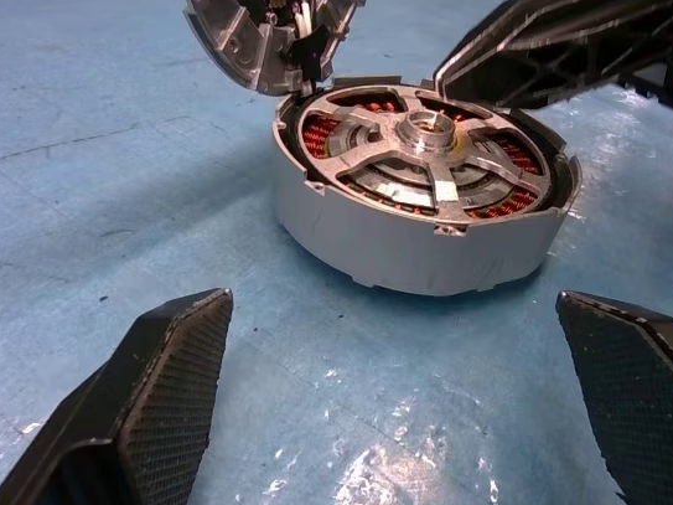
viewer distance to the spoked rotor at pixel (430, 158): 0.139 m
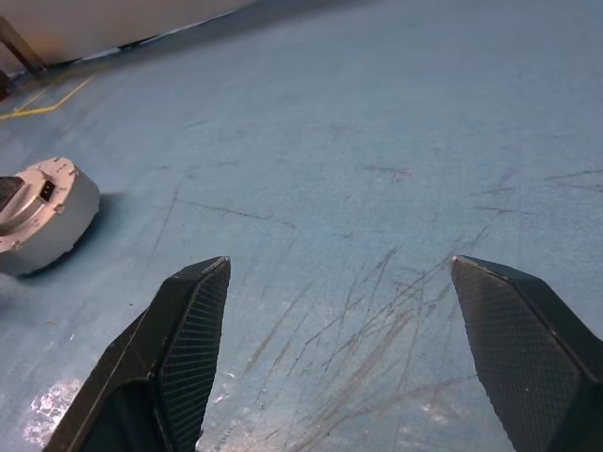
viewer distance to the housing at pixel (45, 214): 0.245 m
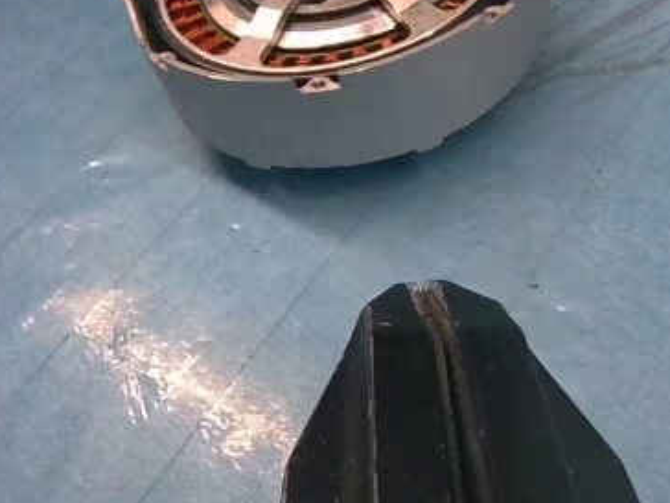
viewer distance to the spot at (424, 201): 0.150 m
